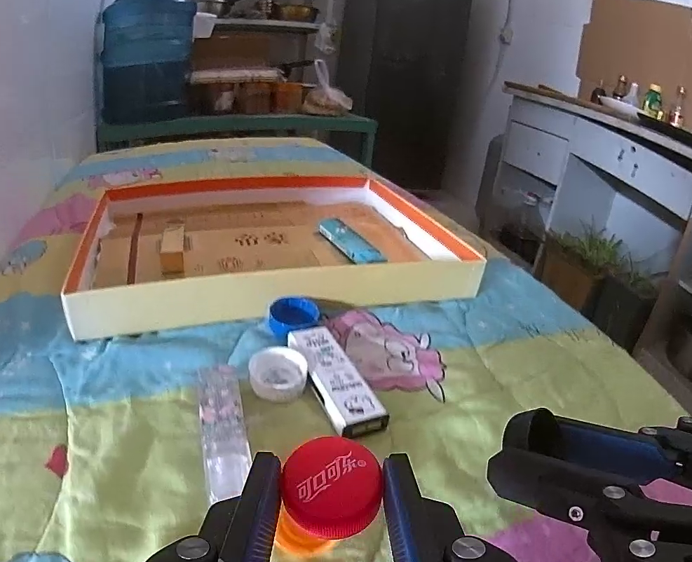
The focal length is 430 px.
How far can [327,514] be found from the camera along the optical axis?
10.3 cm

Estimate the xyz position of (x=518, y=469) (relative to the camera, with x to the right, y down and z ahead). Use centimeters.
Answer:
(5.8, 6.1, 12.5)

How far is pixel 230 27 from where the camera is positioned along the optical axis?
6.377 feet

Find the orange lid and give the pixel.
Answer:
(299,539)

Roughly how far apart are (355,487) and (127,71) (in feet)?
4.04

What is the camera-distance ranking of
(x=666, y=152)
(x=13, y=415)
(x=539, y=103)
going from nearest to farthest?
(x=13, y=415), (x=666, y=152), (x=539, y=103)

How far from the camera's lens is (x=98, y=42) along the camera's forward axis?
882 millimetres

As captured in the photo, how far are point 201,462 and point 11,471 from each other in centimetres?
9.5

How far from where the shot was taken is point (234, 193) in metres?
0.45

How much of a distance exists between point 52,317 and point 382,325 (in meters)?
0.23

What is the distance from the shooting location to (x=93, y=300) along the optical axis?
22.2 centimetres

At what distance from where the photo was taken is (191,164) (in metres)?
0.64

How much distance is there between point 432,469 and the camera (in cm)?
18.2

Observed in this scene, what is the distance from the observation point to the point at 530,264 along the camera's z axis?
5.037 ft

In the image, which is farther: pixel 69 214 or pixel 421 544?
pixel 69 214

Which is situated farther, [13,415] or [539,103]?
[539,103]

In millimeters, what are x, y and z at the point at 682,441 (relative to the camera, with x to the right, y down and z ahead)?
(128, 54, 118)

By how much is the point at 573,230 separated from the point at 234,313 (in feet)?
5.00

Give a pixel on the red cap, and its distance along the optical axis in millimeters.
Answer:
[333, 488], 107 millimeters
